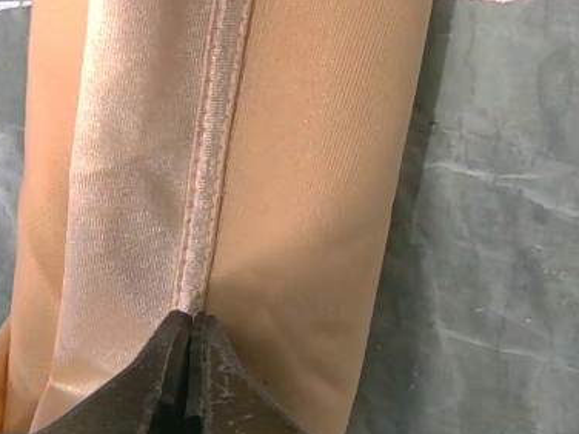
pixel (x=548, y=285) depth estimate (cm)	13.0
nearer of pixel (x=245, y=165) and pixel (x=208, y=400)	pixel (x=208, y=400)
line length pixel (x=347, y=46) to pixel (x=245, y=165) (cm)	3.1
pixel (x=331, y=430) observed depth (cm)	14.6
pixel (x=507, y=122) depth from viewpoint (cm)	13.0
